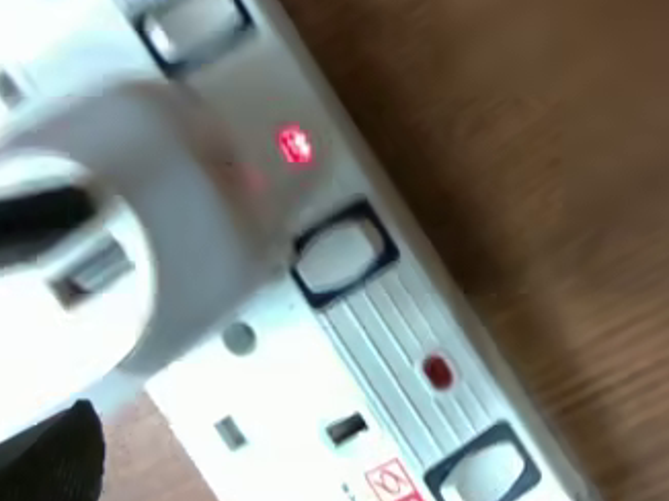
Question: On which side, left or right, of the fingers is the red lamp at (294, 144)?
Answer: Easy: left.

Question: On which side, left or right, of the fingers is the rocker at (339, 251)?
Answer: Easy: left.

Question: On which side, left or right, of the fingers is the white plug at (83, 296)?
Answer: Easy: left.

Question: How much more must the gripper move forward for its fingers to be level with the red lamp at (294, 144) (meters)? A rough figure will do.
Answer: 0.05 m ahead.

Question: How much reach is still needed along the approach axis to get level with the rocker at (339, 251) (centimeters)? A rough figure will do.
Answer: Around 4 cm forward.

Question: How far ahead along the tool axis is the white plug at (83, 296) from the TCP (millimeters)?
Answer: Close to 15 mm.

